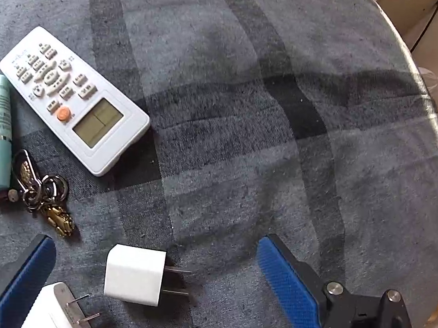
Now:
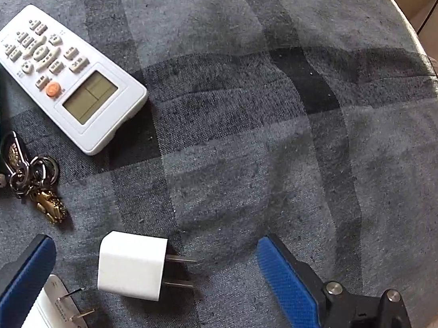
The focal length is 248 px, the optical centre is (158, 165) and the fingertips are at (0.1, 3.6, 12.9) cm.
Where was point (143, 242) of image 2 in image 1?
[144, 254]
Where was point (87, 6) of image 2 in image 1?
[93, 31]
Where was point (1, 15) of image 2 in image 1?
[10, 34]
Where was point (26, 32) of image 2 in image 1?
[37, 55]
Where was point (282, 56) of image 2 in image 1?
[275, 83]
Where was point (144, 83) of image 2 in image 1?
[146, 110]
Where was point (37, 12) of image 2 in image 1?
[46, 35]
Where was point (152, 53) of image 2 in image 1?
[154, 81]
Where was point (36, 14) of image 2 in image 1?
[45, 38]
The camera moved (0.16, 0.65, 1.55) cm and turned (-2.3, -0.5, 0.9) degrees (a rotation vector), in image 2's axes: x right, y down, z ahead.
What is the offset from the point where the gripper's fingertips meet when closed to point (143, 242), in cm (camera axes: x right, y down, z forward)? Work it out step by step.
Same point in image 1: (144, 254)
Lens distortion: small
Corrected for the turn = (144, 254) rotated by (2.3, 0.5, -0.9) degrees = (148, 243)
Parallax in x = 148 − 143 = 5 px, too small to triangulate
Depth by eye ≈ 10.7 cm
Right of the camera = (x − centre x) × depth / focal length = (143 − 158) × 10.7 / 248 = -0.6 cm
Down from the camera = (y − centre y) × depth / focal length = (242 − 165) × 10.7 / 248 = 3.3 cm
Offset = (right, down, depth) − fingertips = (-0.6, 3.3, 10.7) − (0.1, 3.6, 12.9) = (-0.7, -0.3, -2.2) cm
Between the fingers? yes
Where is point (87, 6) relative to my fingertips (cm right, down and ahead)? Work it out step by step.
Same point in image 1: (93, 31)
Lens distortion: too large to triangulate
Depth by eye ≈ 15.0 cm
Right of the camera ≈ -5.3 cm
Down from the camera ≈ -11.8 cm
Offset = (right, down, depth) − fingertips = (-5.3, -11.8, 15.0) − (0.1, 3.6, 12.9) = (-5.4, -15.4, 2.1) cm
Between the fingers? no
